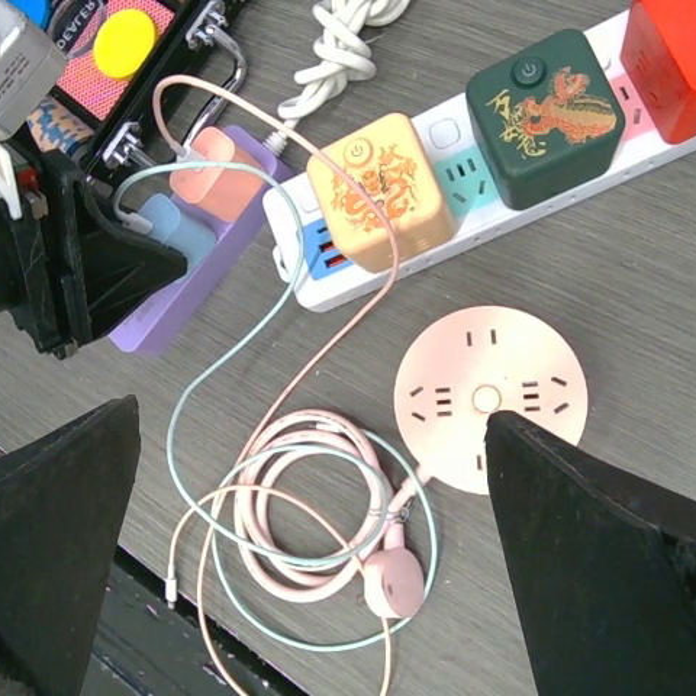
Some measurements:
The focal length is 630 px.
Q1. If a loop walks image rows from top to bottom, which of the round pink socket or the white power strip does it hit first?
A) the white power strip B) the round pink socket
A1. A) the white power strip

Q2. If a tool sits on the right side of the round pink socket in the camera's view and pushes it sideways, will the round pink socket move away from the gripper?
A) no B) yes
A2. A) no

Q3. Suppose you trimmed away the left half of the picture. Would most of the white power strip remain?
A) yes B) no
A3. A) yes

